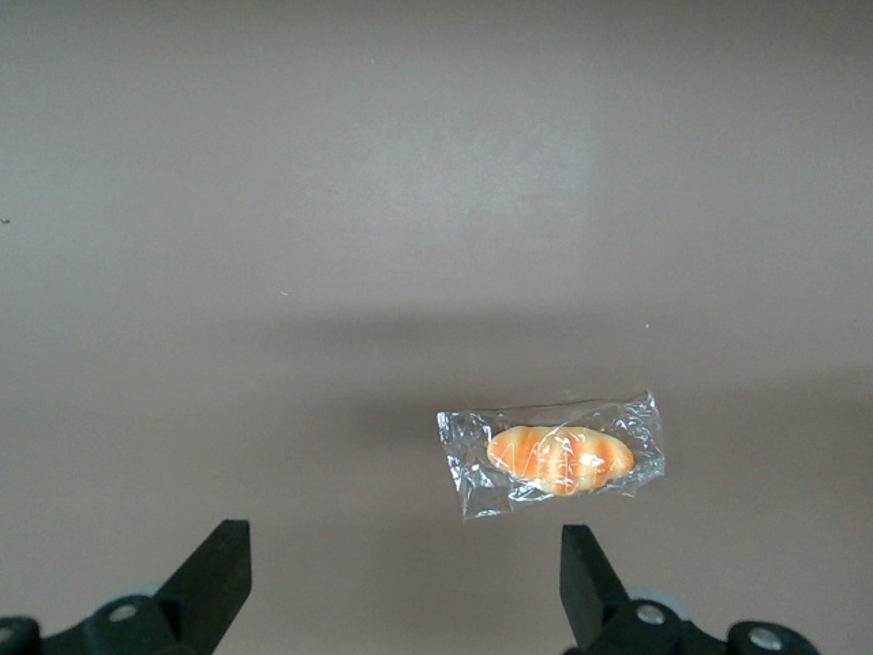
fingertips to the wrapped bread roll at (559, 460) - 0.34 meters
